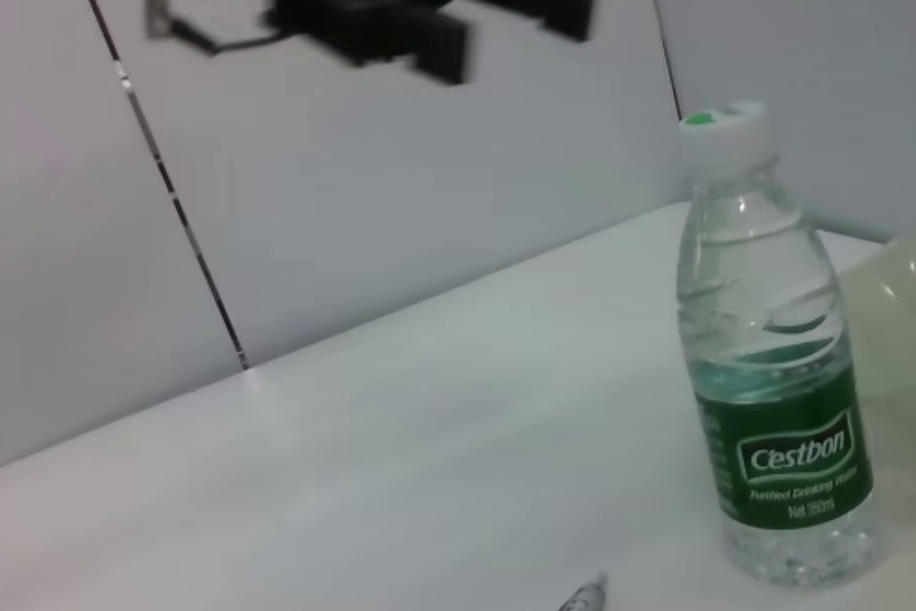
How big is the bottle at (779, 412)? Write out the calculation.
Real span ≈ 17.6 cm
Edge pixels: (719, 109), (814, 584)
Span in pixels = √((814 − 719)² + (584 − 109)²) = 484 px
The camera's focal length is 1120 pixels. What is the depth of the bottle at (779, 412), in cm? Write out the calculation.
Distance = focal length × real span / span in pixels = 1120 × 17.6 / 484 = 40.7 cm
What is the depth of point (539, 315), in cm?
78.5
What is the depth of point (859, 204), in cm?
74.4
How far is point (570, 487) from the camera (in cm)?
54.1
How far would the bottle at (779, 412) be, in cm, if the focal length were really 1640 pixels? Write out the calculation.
Distance = focal length × real span / span in pixels = 1640 × 17.6 / 484 = 59.6 cm
